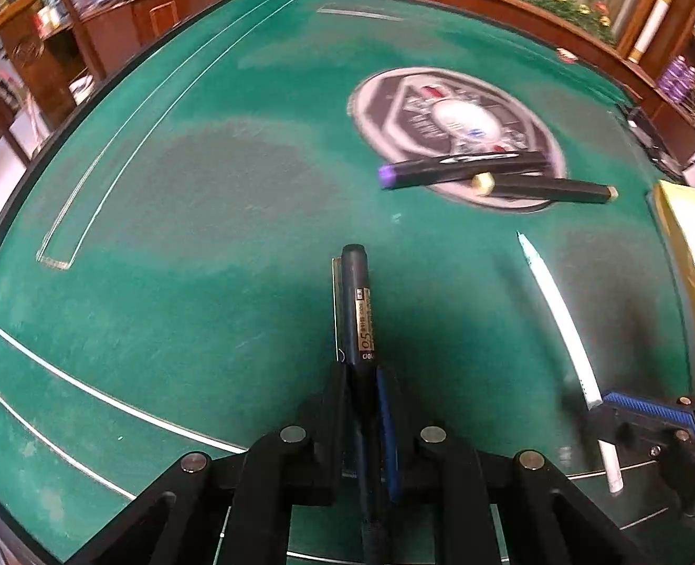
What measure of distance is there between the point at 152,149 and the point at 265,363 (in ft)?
0.63

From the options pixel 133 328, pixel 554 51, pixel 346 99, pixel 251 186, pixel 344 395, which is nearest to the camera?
pixel 344 395

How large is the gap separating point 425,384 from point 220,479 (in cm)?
10.5

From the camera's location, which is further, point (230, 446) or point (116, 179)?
point (116, 179)

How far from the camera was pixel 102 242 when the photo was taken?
0.17 m

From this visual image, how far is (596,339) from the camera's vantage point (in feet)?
0.52

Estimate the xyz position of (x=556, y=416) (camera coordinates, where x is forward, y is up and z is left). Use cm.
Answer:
(13.8, -7.3, -11.3)

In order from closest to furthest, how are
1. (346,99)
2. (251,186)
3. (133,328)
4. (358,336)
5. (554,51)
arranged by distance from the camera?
(358,336)
(133,328)
(251,186)
(346,99)
(554,51)

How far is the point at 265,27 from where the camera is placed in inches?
12.46

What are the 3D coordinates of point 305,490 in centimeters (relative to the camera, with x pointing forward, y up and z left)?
(6.5, -4.9, 1.0)

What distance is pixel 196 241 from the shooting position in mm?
170

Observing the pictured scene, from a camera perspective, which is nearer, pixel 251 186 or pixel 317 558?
pixel 317 558

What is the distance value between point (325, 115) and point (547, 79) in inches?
13.71

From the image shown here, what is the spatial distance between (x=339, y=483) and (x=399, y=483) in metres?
0.01

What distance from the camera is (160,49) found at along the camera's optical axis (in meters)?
0.30

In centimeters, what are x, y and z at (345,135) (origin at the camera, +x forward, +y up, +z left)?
(21.5, 10.6, 0.2)

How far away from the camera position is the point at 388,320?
0.16 m

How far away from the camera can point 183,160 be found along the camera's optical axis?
0.649 feet

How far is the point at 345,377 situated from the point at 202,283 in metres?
0.10

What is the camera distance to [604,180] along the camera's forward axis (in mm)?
231

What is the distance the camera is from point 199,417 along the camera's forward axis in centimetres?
13.0

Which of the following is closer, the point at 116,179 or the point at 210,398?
the point at 210,398

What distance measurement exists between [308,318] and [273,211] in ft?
0.23
